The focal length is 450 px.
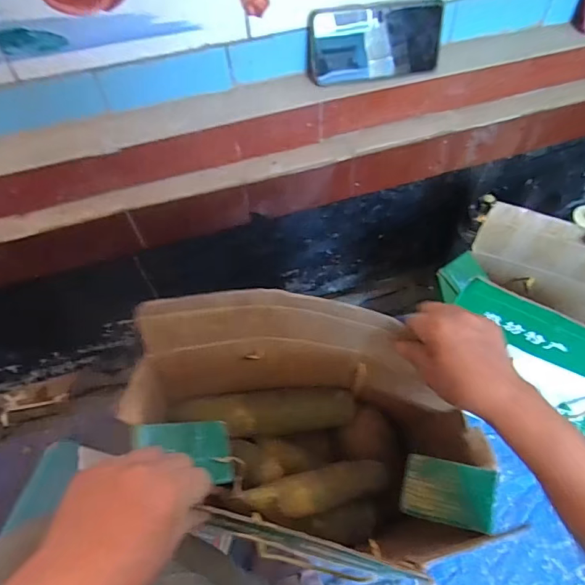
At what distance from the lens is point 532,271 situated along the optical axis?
2.144 feet

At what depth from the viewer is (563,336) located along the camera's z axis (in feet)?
1.731

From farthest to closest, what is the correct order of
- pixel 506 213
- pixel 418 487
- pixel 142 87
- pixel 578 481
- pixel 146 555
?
pixel 506 213 → pixel 142 87 → pixel 418 487 → pixel 578 481 → pixel 146 555

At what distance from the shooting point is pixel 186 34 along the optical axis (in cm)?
51.6

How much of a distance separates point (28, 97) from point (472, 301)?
1.808 ft

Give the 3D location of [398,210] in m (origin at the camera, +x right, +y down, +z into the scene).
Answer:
(0.183, -0.137, 0.775)

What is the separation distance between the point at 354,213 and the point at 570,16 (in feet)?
1.238

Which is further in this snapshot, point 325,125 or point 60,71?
point 325,125

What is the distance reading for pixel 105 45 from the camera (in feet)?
1.656

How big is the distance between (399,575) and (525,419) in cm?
49.1

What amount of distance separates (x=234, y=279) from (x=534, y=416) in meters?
0.569

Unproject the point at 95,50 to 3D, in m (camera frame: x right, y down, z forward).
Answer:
(-0.201, -0.246, 0.505)

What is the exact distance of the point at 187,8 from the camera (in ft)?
1.636

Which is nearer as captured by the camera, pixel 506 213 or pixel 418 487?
pixel 418 487

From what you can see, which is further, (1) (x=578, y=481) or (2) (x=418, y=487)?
(2) (x=418, y=487)

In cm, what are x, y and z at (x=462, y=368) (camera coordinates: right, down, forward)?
(13.8, 6.2, 35.4)

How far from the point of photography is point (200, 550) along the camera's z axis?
0.398 meters

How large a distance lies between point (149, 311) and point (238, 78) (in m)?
0.321

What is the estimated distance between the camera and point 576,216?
786 mm

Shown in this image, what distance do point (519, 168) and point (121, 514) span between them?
2.609 ft

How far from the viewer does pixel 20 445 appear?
803mm

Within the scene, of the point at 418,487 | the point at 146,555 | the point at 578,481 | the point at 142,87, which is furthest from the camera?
the point at 142,87

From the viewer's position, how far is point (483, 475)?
0.442 meters
